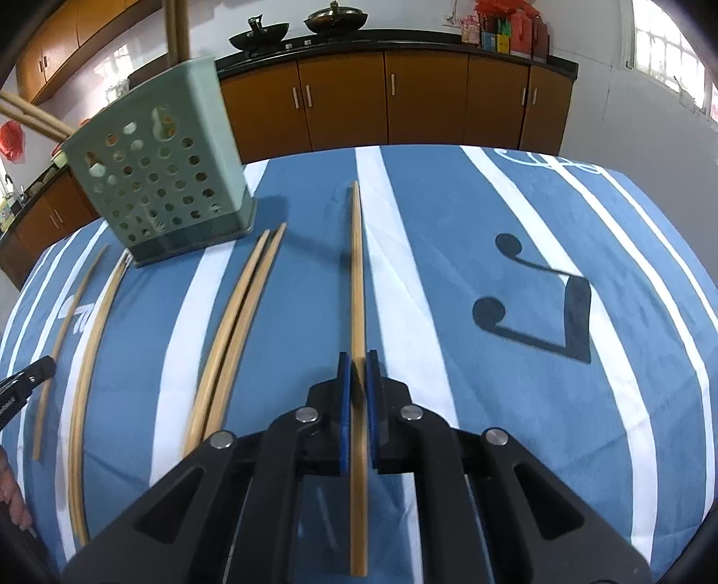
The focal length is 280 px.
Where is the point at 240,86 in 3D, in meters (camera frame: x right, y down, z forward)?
(-0.515, -0.906, 0.874)

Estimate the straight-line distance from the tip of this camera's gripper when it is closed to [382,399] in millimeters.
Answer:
43

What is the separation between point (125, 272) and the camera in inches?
7.73

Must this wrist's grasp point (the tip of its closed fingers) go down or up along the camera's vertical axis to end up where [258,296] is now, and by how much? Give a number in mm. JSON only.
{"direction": "up", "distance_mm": 34}

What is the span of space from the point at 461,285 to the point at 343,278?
72 millimetres

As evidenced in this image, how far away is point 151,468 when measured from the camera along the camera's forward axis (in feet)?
0.310

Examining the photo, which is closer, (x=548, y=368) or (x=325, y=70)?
(x=548, y=368)

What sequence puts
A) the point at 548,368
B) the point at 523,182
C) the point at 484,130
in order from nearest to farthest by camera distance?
the point at 548,368
the point at 523,182
the point at 484,130

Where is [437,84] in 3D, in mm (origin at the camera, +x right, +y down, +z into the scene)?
(373, -976, 982)

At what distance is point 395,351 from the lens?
0.135m

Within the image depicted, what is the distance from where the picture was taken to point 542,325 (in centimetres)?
13.5

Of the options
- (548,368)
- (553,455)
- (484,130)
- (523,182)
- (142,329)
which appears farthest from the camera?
(484,130)

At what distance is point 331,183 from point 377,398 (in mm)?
210

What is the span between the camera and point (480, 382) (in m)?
0.120

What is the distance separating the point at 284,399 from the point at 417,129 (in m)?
1.396

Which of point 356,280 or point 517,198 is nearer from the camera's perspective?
point 356,280

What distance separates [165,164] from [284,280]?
0.394 ft

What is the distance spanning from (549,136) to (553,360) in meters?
1.791

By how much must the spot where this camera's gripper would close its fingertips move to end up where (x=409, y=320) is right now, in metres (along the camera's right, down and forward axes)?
(0.027, -0.022, 0.016)

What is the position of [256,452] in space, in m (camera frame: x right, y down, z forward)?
(-0.029, 0.045, 0.065)

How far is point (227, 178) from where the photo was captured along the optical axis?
167 mm

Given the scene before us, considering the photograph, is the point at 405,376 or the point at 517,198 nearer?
the point at 405,376

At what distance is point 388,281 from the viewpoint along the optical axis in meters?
0.163

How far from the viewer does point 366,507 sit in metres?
0.087

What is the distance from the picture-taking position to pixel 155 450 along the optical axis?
0.101 m

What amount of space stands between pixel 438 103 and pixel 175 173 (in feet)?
4.393

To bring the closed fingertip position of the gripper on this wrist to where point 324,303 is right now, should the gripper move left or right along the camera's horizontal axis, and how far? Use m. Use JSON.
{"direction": "left", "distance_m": 0.020}
